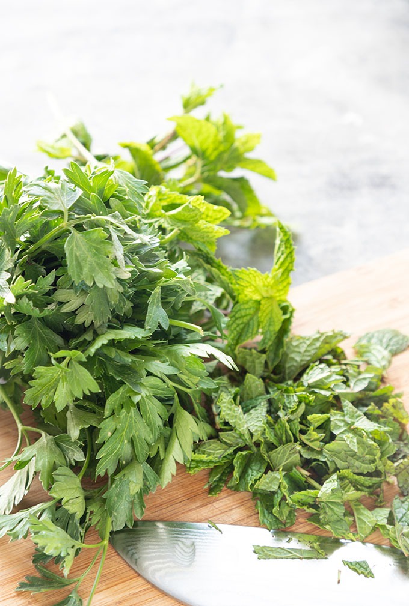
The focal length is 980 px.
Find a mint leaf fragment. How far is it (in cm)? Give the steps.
Position in the image: (286, 553)
Opposite edges: (254, 551), (326, 555)
Apparent size = √((326 - 254)² + (555 - 551)²) = 72 px
Physical size ≈ 2.7 cm
Distance from the camera = focal length · physical size / apparent size = 980 · 2.7 / 72 = 36.8 cm
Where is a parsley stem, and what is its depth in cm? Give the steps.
Position in the image: (87, 456)
Opposite edges: (80, 479), (88, 429)
Apparent size = √((88 - 80)² + (479 - 429)²) = 51 px
Physical size ≈ 1.9 cm
Distance from the camera = focal length · physical size / apparent size = 980 · 1.9 / 51 = 36.5 cm
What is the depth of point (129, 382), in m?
0.351
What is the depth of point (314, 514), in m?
0.381
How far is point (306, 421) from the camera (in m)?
0.392
